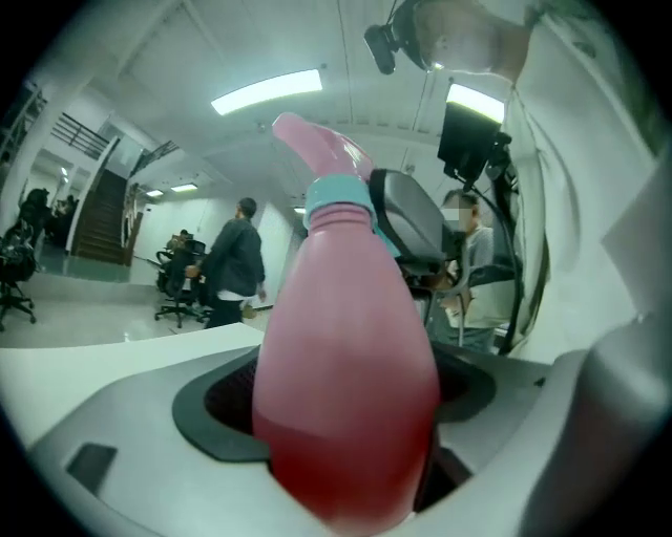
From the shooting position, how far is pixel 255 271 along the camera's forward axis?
3.723 ft

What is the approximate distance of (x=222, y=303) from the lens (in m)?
1.013

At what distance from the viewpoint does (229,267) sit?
99.4cm

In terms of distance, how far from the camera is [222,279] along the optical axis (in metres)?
0.964

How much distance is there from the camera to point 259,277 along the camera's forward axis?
119.0 centimetres

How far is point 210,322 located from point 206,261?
0.466 metres

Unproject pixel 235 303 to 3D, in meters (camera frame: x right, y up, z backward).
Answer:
(-0.792, -0.271, -1.087)

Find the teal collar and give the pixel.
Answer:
[338, 197]

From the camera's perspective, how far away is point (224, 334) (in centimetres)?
52.4

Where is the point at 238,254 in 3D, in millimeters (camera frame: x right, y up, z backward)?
(-720, 104, -1037)

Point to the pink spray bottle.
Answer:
(347, 336)

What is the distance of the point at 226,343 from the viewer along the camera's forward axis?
1.506 feet

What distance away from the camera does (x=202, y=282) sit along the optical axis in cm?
92.7
